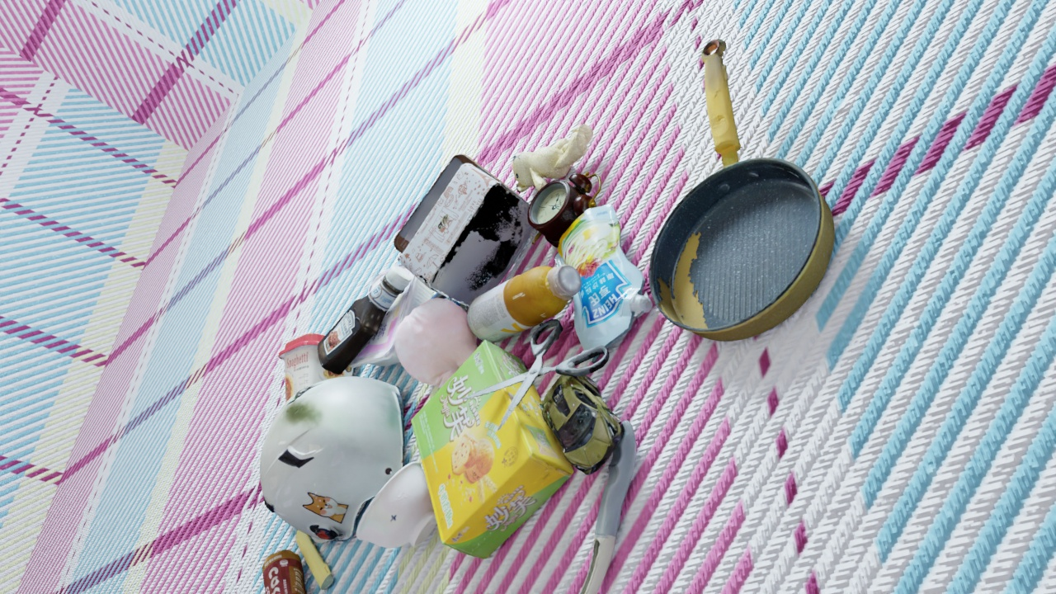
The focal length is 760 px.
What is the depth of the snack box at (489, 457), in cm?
90.7
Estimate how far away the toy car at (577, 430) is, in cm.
81.8
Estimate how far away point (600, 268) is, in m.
0.896
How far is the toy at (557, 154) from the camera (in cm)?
108.4
